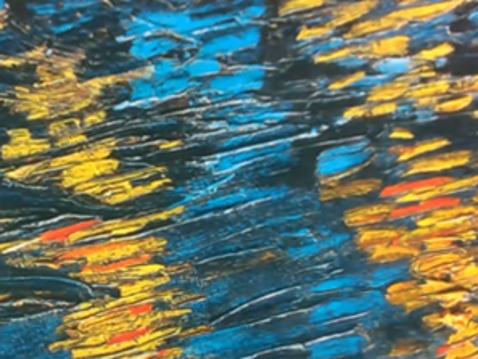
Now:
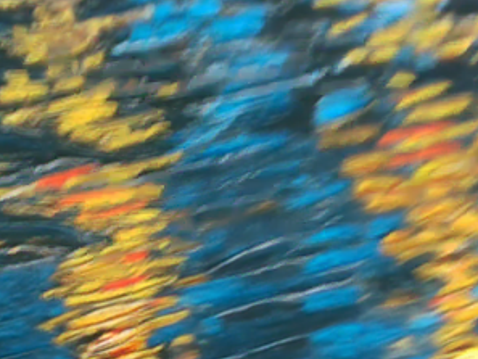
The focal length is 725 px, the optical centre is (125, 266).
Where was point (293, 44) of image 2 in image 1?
[292, 102]
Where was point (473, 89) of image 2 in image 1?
[473, 145]
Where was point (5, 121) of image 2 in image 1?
[7, 177]
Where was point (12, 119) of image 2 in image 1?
[14, 176]
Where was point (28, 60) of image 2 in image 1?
[30, 118]
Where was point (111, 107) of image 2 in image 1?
[112, 164]
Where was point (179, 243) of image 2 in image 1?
[183, 295]
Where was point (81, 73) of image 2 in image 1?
[82, 131]
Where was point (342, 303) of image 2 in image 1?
[348, 352]
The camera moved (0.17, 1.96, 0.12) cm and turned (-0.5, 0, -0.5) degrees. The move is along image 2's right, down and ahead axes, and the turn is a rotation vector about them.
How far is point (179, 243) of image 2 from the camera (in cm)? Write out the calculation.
Match in image 1: (183, 295)
Lens distortion: small
Corrected for the turn = (183, 295) rotated by (0.5, 0, 0.5) degrees = (183, 289)
Shift in y = 289 − 243 = 46 px
Pixels from centre = 289 − 266 = 23 px
Depth = (focal length × move down − pixels from centre × move ahead) ÷ shift = (725 × 1.96 − 23 × 0.12) ÷ 46 = (1421 − 2.76) ÷ 46 = 1418.24 ÷ 46 = 30.8 cm
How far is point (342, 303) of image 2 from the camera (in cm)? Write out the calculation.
Match in image 1: (348, 352)
Lens distortion: small
Corrected for the turn = (348, 352) rotated by (0.5, 0, 0.5) degrees = (347, 348)
Shift in y = 348 − 303 = 45 px
Pixels from centre = 348 − 266 = 82 px
Depth = (focal length × move down − pixels from centre × move ahead) ÷ shift = (725 × 1.96 − 82 × 0.12) ÷ 45 = (1421 − 9.84) ÷ 45 = 1411.16 ÷ 45 = 31.4 cm
